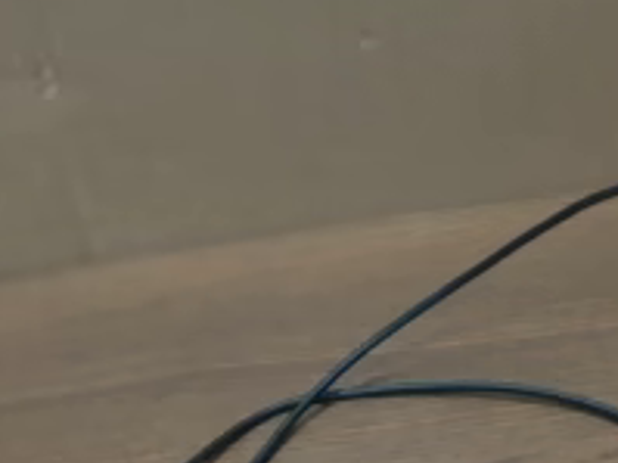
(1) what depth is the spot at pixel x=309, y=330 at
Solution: 525 mm
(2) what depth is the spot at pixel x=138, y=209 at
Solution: 643 mm
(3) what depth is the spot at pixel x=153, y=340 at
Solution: 544 mm
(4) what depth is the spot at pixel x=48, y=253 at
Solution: 658 mm
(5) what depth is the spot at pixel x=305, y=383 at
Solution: 479 mm
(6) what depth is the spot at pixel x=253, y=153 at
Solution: 627 mm
